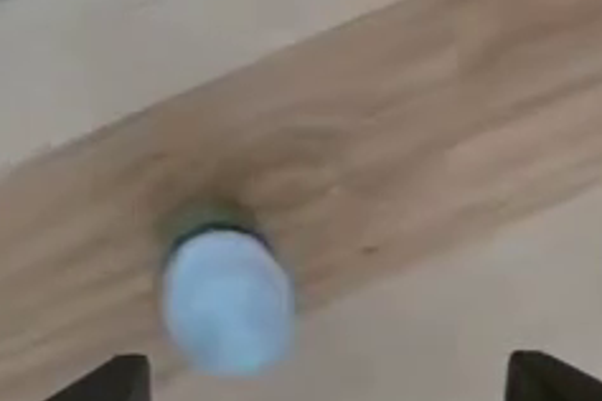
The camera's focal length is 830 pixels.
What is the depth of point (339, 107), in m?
0.148
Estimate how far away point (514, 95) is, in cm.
15.2
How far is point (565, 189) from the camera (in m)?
0.158
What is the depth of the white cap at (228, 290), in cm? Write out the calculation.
True size ≈ 2.1 cm
Edges: (228, 232), (228, 374)
Size in pixels = 374 - 232 = 142 px
Depth = focal length × true size / size in pixels = 830 × 2.1 / 142 = 12.3 cm
